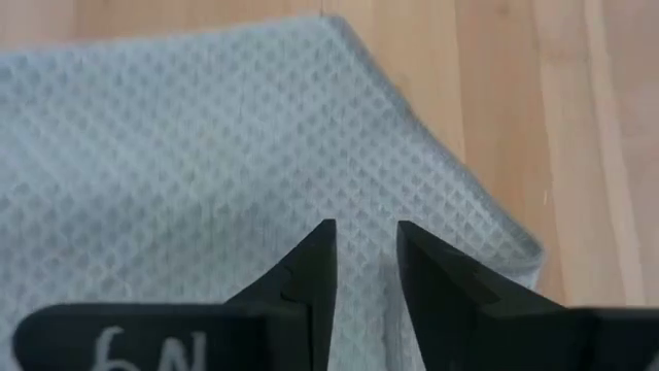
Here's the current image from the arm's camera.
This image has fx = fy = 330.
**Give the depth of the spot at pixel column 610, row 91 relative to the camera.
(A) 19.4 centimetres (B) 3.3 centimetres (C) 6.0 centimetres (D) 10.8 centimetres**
(A)

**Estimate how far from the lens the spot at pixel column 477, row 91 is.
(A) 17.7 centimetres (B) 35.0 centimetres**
(A)

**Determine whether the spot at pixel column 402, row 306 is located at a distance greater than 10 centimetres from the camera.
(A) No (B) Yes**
(B)

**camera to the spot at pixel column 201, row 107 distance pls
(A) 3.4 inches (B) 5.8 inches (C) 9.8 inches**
(B)

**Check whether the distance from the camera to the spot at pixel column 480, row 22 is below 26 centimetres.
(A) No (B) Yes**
(B)

